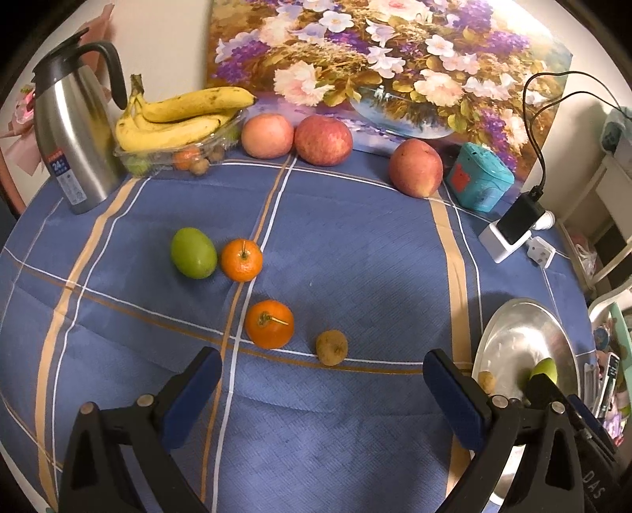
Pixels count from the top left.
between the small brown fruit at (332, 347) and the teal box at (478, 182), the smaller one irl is the small brown fruit.
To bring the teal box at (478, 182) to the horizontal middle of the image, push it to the left.
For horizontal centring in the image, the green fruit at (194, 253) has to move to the right.
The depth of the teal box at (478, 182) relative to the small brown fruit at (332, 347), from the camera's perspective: farther.
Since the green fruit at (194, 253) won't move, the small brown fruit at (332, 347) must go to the left in the image to meet it.
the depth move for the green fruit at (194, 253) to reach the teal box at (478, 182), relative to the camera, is farther
